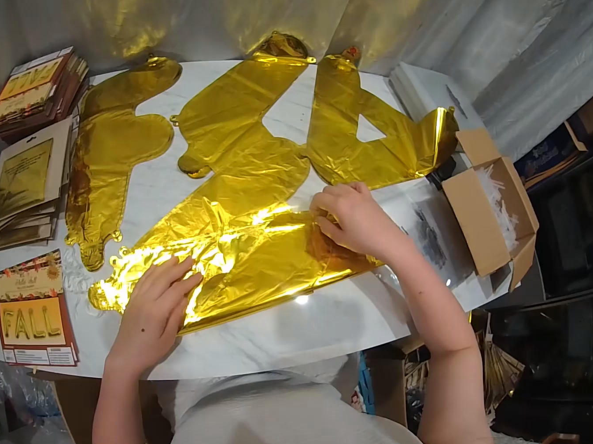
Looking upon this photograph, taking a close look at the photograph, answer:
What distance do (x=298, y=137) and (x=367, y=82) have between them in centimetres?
28.2

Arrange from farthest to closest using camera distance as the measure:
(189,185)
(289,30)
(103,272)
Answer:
(289,30) > (189,185) > (103,272)

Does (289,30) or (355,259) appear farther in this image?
(289,30)

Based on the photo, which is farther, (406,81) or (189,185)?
(406,81)

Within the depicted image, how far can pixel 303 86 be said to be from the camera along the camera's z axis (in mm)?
524

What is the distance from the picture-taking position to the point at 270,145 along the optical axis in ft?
1.49

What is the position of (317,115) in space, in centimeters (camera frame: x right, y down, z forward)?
(4.2, -21.0, 50.6)

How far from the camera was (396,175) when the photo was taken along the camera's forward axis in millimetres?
500

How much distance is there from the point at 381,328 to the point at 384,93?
0.53 meters

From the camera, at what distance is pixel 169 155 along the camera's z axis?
0.40 m

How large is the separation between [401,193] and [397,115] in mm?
212

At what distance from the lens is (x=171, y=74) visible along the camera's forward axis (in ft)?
1.51

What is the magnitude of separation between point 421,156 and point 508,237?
0.941 feet

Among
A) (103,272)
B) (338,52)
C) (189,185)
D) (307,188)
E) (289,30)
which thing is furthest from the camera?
(338,52)

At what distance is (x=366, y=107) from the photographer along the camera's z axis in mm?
556

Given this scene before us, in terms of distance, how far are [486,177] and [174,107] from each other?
671 millimetres

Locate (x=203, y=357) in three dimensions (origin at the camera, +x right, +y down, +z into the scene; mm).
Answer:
(-128, 186, 324)

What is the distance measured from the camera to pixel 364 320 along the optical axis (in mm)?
397

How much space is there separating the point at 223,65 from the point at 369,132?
0.34 m

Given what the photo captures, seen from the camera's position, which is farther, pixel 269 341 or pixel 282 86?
pixel 282 86

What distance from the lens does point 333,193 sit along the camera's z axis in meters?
0.38

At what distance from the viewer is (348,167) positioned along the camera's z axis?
18.90 inches

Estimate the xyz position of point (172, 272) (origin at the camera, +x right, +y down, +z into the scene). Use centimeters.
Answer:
(-16.6, 6.7, 33.2)
